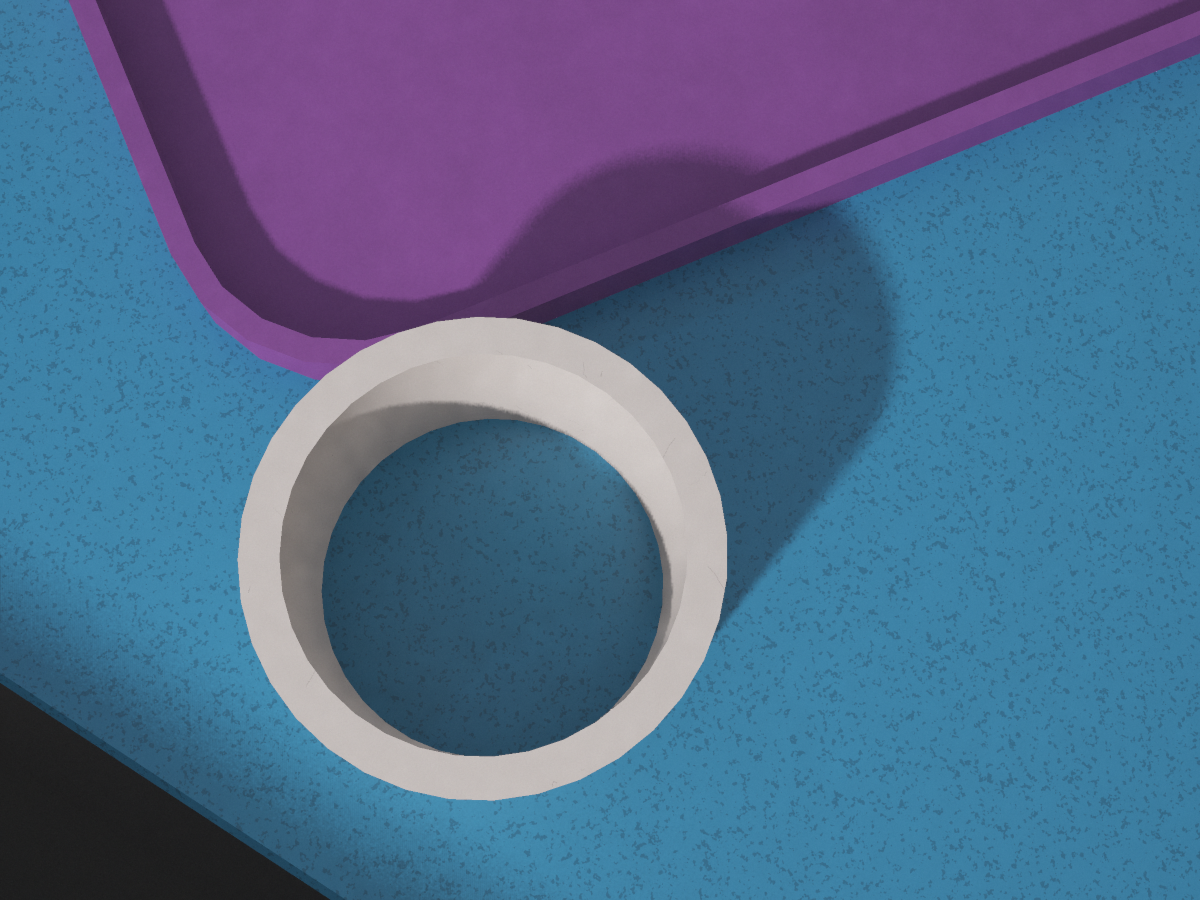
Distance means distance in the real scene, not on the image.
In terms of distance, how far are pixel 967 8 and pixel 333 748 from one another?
236mm

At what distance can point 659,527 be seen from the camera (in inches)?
11.03

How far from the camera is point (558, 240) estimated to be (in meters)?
0.303

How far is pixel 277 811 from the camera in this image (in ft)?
0.895

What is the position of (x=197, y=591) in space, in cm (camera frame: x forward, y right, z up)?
(28.3, -8.9, -3.1)

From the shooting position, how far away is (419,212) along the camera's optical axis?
30.3 cm

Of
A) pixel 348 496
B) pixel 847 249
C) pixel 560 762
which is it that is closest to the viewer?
pixel 560 762

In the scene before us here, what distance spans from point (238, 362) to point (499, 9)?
10.8cm

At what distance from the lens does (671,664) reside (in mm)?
236

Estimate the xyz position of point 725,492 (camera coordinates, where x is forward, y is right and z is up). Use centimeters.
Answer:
(29.4, 2.9, -1.0)

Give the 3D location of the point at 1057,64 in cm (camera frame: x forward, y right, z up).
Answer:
(32.1, 11.4, 9.6)

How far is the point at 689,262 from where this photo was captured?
1.005 ft

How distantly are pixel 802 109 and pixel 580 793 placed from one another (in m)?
0.171

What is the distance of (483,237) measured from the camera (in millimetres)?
303

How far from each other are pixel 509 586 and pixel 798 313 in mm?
94

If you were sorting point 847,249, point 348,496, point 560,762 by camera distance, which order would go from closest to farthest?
point 560,762 → point 348,496 → point 847,249

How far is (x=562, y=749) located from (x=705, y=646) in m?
0.032

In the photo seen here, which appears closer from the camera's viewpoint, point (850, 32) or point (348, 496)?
point (348, 496)

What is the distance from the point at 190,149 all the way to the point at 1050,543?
0.221 meters

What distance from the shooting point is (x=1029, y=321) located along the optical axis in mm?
307

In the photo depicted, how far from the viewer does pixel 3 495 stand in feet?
0.938

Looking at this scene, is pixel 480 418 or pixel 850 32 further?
pixel 850 32

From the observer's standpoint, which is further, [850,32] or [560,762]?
[850,32]
